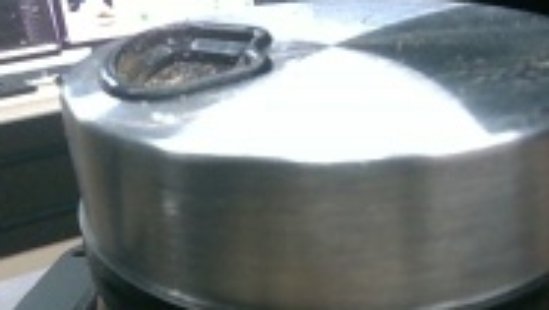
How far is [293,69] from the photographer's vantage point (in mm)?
66

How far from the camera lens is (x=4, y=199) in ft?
0.937

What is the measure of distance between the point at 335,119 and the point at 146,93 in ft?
0.063

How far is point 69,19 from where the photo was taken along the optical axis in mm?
1943

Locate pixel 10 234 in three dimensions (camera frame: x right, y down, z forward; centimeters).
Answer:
(-12.0, 3.6, 28.8)

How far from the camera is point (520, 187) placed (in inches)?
2.10

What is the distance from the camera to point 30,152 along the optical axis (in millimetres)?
290

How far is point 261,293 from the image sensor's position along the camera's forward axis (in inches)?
2.12

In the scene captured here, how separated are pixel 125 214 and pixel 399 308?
2.6 centimetres

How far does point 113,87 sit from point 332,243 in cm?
2.7

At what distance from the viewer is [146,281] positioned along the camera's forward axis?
0.194ft

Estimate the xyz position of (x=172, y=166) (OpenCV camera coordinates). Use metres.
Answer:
(-0.008, 0.001, 0.054)

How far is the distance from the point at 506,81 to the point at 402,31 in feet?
0.062

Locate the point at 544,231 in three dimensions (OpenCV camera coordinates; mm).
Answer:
(24, 7, 56)

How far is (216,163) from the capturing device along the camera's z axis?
0.052 metres

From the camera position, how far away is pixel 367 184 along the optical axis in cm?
5.0

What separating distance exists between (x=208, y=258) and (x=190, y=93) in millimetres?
17
